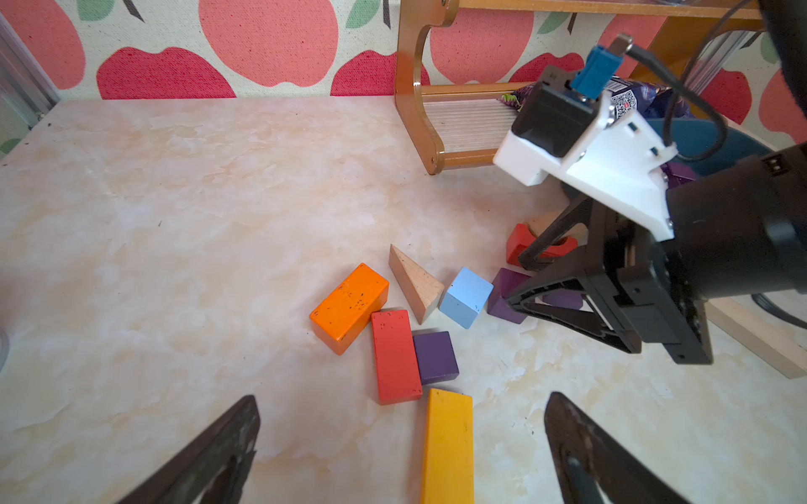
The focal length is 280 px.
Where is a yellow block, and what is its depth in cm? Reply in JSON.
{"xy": [447, 445], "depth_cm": 17.4}
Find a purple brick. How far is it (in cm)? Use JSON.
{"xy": [507, 297], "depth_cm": 22.3}
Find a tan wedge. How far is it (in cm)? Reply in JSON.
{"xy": [415, 281], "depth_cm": 22.8}
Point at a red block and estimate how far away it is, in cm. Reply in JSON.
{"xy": [395, 355], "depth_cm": 20.4}
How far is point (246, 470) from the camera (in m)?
0.088
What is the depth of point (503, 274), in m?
0.248
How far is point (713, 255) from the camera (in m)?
0.124
